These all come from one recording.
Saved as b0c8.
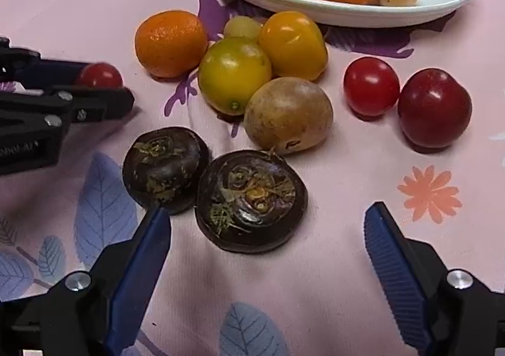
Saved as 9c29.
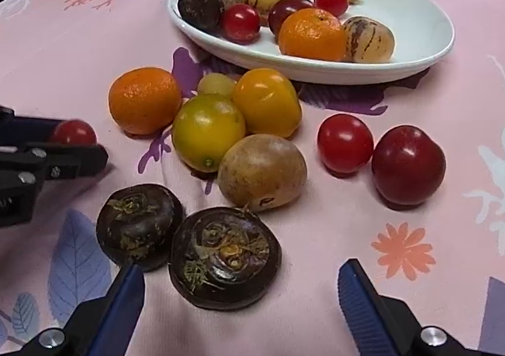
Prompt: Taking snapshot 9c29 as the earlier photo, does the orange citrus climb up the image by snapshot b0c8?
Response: yes

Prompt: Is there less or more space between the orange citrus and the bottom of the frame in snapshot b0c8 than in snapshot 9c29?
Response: more

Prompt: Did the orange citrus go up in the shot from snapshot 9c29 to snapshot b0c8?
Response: yes

